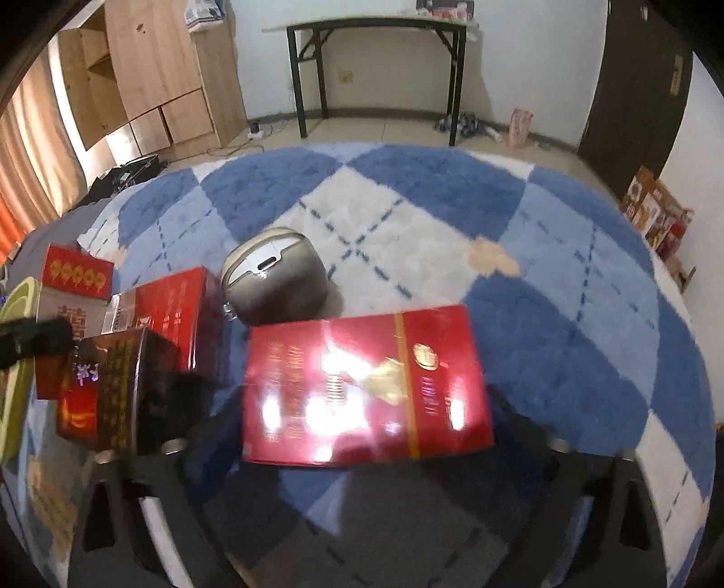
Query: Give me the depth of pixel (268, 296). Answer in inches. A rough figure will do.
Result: I'd estimate 5 in.
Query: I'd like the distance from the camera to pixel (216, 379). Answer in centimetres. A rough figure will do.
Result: Pixel (216, 379) sits about 13 cm away.
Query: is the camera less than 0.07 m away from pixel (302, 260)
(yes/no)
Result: no
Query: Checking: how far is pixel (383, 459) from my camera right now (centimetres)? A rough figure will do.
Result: Looks like 9 cm.
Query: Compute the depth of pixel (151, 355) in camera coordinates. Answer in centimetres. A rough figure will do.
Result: About 10 cm from the camera.
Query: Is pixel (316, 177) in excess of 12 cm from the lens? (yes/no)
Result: yes
